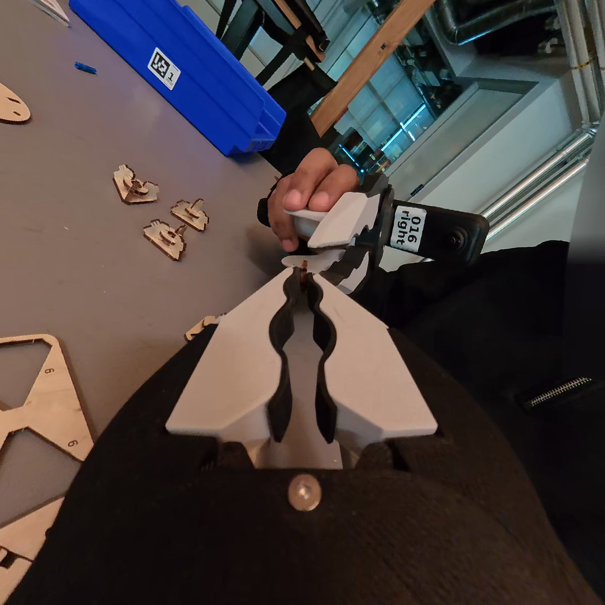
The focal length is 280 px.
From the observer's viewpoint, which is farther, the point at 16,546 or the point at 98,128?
the point at 98,128

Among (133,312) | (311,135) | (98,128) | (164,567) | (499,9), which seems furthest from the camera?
(499,9)

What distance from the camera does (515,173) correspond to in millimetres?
2710

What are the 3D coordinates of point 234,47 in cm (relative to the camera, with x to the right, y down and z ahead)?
(-33.2, -124.7, 137.4)

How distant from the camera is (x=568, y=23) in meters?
1.892

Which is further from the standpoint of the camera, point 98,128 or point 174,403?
point 98,128

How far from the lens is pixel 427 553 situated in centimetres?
4.3

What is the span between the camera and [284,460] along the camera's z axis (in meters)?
0.171

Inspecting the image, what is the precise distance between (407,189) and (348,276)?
3.610 m

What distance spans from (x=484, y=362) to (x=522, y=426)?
70mm

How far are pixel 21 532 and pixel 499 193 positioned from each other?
364.2cm

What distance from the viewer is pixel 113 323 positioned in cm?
15.0

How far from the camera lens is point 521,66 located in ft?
8.805

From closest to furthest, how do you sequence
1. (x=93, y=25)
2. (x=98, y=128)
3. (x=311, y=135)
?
(x=98, y=128)
(x=93, y=25)
(x=311, y=135)

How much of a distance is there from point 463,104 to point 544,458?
170.31 inches

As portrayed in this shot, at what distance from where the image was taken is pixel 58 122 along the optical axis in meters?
0.222

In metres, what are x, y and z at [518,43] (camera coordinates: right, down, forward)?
(2.191, -2.630, 2.777)

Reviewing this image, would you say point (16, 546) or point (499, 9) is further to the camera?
point (499, 9)

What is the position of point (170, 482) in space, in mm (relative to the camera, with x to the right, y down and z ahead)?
(-26, 35, 56)

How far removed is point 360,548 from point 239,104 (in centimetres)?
50.1

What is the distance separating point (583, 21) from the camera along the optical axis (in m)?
1.855

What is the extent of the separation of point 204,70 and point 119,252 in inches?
14.26

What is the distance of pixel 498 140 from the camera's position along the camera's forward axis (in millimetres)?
2554
